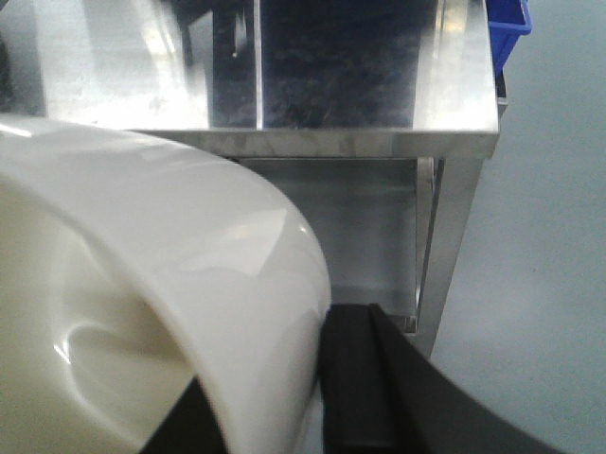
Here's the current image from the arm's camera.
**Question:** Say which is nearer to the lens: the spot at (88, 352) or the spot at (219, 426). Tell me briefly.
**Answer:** the spot at (219, 426)

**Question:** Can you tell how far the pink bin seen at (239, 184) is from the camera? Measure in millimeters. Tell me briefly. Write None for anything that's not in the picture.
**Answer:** None

